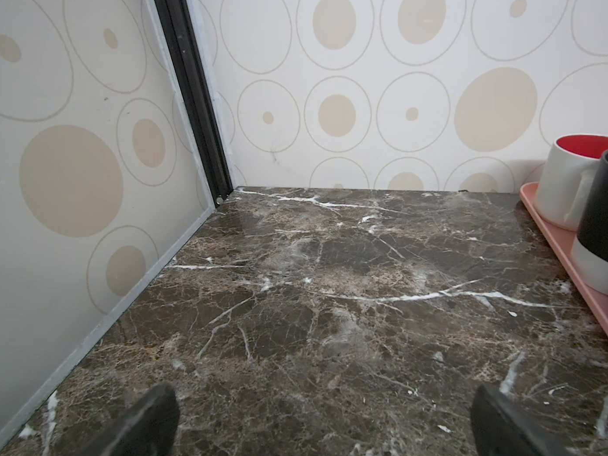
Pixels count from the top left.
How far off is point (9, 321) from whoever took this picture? Its depth is about 10.4 inches.
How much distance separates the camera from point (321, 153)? Roughly 19.2 inches from the viewpoint.
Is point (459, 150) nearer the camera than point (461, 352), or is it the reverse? Looks like point (461, 352).
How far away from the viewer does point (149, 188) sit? Its depth is about 16.3 inches.
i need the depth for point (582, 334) Roughly 8.6 inches from the viewpoint.
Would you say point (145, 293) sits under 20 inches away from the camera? Yep
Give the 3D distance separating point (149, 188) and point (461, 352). Best guess: 16.0 inches.
